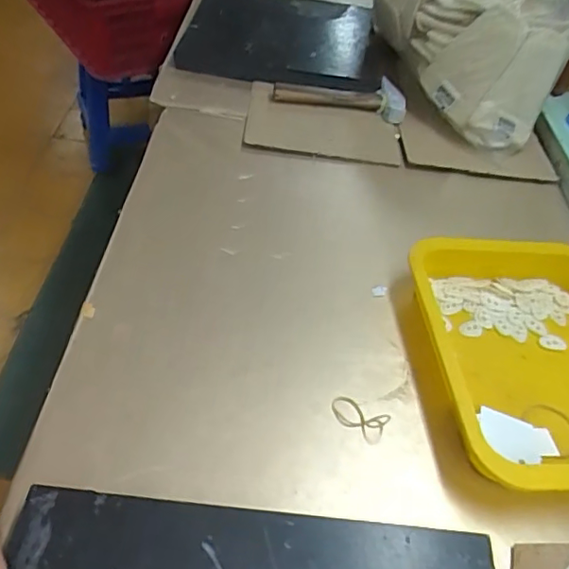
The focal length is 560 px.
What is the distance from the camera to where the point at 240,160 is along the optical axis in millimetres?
685

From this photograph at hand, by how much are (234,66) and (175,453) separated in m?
0.629

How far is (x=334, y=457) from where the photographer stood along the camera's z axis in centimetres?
42.1

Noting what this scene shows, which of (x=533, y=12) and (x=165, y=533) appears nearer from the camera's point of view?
(x=165, y=533)

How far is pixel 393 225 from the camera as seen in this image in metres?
0.615

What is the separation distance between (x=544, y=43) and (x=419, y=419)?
1.705ft

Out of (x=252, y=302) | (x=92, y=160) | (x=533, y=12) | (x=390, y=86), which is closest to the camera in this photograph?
(x=252, y=302)

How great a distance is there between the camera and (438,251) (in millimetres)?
536

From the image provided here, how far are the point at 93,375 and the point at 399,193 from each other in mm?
406

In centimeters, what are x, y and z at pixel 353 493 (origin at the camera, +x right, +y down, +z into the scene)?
(4.9, 15.1, 40.0)

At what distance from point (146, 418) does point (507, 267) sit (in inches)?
14.92

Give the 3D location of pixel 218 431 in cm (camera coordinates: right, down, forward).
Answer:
(-5.0, 11.3, 42.6)

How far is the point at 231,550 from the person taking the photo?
346 millimetres

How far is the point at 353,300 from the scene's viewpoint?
21.27 inches

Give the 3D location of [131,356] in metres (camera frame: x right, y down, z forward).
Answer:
(-0.129, 0.061, 0.471)

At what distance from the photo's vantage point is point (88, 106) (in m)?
1.794

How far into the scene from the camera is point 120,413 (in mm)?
428

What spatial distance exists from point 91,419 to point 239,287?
0.187 meters

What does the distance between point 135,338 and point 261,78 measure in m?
0.473

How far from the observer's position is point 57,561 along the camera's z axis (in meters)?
0.329

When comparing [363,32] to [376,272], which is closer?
[376,272]

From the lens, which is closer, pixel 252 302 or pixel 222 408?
pixel 222 408

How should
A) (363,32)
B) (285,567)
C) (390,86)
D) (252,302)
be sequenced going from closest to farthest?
(285,567)
(252,302)
(390,86)
(363,32)
